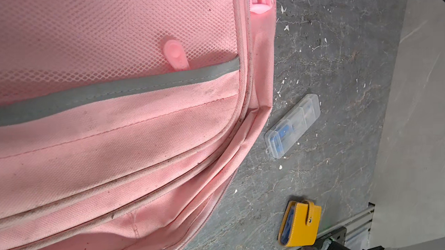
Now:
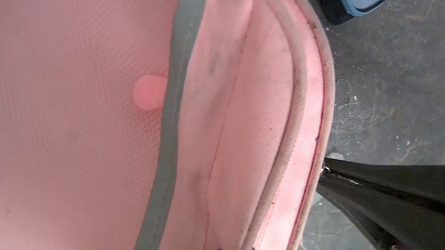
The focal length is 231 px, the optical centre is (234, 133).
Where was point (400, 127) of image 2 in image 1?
[359, 70]
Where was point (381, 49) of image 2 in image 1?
out of view
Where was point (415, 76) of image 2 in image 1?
[371, 21]
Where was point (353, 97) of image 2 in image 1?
[324, 39]
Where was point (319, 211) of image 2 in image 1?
[297, 150]
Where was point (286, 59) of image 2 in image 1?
moved
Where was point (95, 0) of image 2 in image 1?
out of view
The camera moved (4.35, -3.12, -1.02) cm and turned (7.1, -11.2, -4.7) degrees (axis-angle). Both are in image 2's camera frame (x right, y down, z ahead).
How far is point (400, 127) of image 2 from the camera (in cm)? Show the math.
Same point in image 1: (359, 70)
Lens distortion: small
Without the rotation = (359, 70) rotated by (-7.1, 11.2, 4.7) degrees = (425, 107)
Disparity in x = 425 - 400 = 25 px
Pixels from centre = 425 - 234 = 191 px
Depth = (focal length * move right - pixels from centre * move ahead) / disparity = (231 * 4.35 - 191 * (-1.02)) / 25 = (1004.85 - (-194.82)) / 25 = 1199.67 / 25 = 48.0 cm
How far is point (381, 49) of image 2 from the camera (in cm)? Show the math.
Same point in image 1: out of view, so can't triangulate
Depth ≈ 41.6 cm
